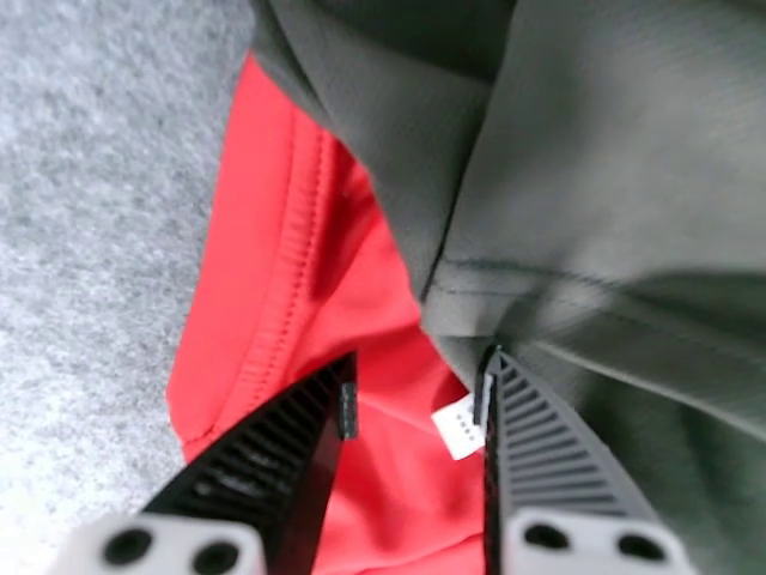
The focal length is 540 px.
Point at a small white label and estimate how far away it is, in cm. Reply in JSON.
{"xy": [457, 429], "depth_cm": 14.3}
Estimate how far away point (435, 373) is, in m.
0.141
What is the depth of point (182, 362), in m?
0.144
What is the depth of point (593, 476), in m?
0.086
